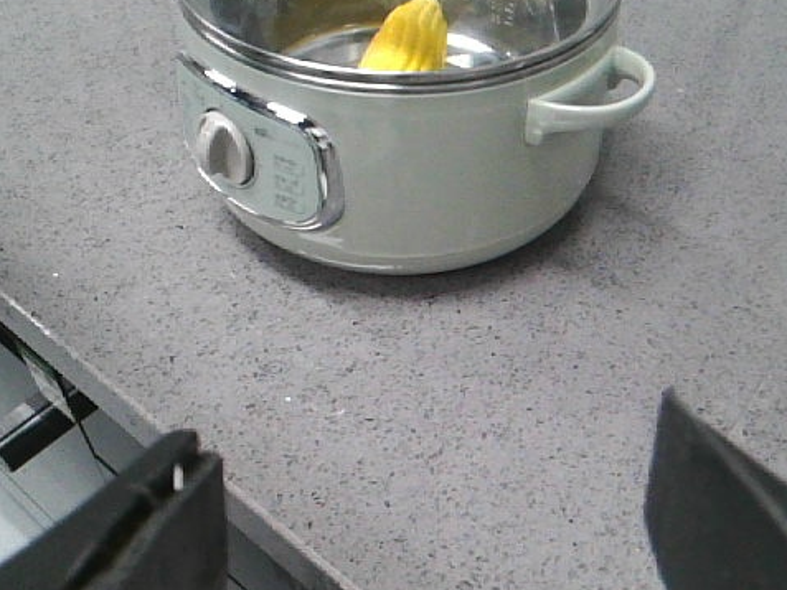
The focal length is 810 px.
Which side of the bright yellow corn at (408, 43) is the knob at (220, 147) on in the image, left or right?
(a) right
(b) left
(b) left
From the bright yellow corn, which vertical direction in the image leads to the knob? Pick up or down.
(a) down
(b) up
(a) down
